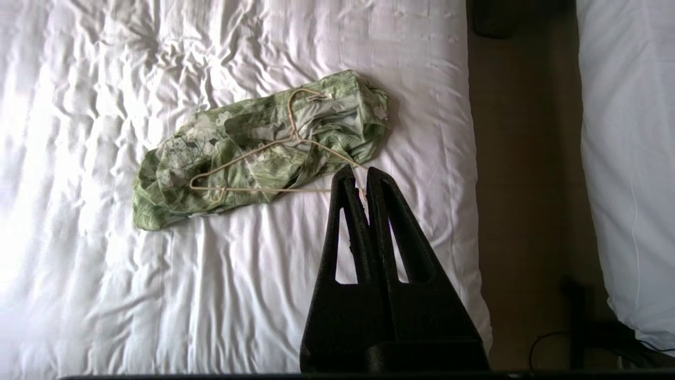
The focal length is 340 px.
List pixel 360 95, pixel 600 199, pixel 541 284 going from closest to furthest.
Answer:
1. pixel 360 95
2. pixel 600 199
3. pixel 541 284

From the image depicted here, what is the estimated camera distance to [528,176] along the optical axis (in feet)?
4.405

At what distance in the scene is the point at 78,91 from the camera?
0.744m

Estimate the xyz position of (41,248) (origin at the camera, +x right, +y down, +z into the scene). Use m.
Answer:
(-0.590, 0.113, 0.668)

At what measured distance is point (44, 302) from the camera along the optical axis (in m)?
0.649

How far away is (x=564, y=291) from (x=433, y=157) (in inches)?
37.26

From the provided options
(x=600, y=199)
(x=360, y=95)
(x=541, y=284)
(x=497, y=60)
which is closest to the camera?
(x=360, y=95)

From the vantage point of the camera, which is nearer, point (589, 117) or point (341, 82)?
point (341, 82)

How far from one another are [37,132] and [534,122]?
1612mm

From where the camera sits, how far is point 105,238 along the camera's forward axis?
2.226 ft

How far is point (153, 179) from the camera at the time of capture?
655 millimetres

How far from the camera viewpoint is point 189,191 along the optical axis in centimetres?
66.4

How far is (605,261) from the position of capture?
97.0 cm

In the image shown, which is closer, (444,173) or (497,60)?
(444,173)

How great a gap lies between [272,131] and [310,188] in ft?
0.460

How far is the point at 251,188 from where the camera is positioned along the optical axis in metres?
0.677

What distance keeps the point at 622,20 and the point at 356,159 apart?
873 mm

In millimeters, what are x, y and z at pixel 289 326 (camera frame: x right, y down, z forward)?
(-94, 258, 648)

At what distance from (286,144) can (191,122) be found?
21.7 centimetres

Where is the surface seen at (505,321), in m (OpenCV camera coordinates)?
(0.607, 0.473, 1.224)

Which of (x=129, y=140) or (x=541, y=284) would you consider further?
(x=541, y=284)

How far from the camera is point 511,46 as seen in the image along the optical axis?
1472mm

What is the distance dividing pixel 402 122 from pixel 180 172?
461 millimetres
